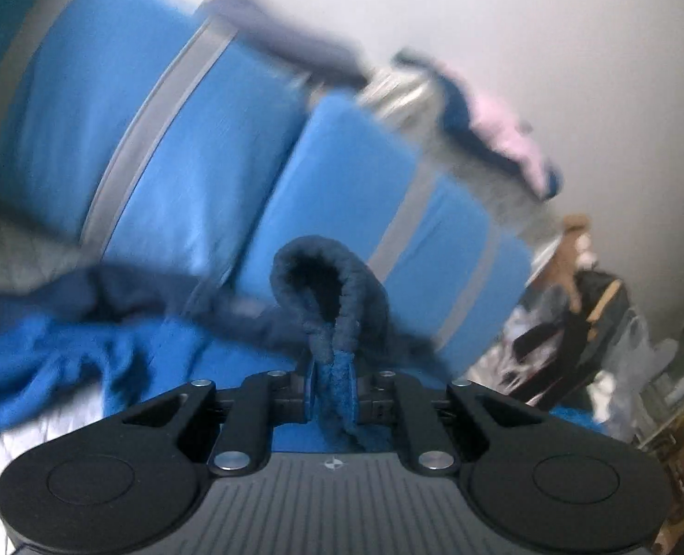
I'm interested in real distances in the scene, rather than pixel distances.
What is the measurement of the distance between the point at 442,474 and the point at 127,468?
0.205 feet

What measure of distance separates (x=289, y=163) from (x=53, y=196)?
1.038 ft

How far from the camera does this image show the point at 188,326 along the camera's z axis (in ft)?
1.196

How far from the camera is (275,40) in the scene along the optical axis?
0.426m

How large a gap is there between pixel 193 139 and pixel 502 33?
74.8 centimetres

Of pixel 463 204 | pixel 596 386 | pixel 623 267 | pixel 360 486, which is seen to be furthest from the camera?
pixel 623 267

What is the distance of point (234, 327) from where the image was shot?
39.4cm

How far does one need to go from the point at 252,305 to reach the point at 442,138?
0.449m

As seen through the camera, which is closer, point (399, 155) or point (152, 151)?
point (152, 151)

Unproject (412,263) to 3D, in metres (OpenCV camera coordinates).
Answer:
(0.113, -0.022, 0.547)

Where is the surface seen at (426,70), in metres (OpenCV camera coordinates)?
(0.163, -0.397, 0.557)

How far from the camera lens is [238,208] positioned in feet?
1.361

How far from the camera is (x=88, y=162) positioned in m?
0.289

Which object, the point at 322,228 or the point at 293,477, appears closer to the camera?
the point at 293,477

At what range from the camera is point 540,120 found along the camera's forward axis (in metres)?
0.766

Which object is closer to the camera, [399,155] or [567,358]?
[399,155]

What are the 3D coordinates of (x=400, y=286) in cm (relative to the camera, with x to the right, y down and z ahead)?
(9.5, 1.4, 55.4)

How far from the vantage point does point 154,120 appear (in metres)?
0.313

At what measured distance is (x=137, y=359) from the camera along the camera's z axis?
0.285 meters

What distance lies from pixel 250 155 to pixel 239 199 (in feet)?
0.188

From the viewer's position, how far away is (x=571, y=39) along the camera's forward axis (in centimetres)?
60.3

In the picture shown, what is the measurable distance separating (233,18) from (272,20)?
8.5 cm

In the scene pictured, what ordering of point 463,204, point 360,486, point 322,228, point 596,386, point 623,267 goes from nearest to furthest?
point 360,486 → point 322,228 → point 463,204 → point 596,386 → point 623,267
